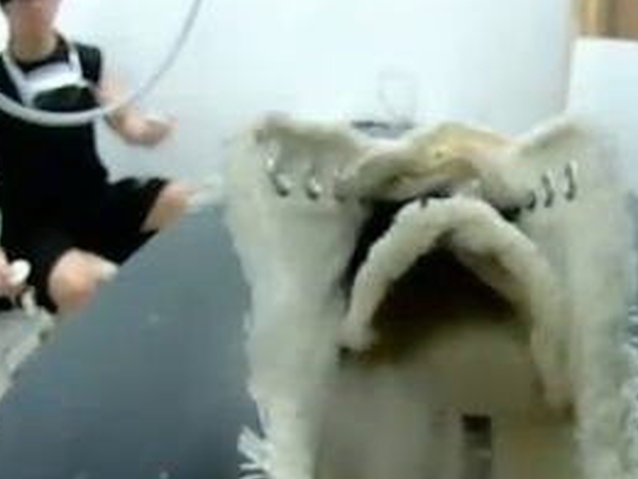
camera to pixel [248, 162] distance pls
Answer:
0.1 m.
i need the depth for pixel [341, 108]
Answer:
1.5 m.
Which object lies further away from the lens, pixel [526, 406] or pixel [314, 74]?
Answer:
Pixel [314, 74].
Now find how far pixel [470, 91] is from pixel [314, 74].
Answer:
0.5 m.
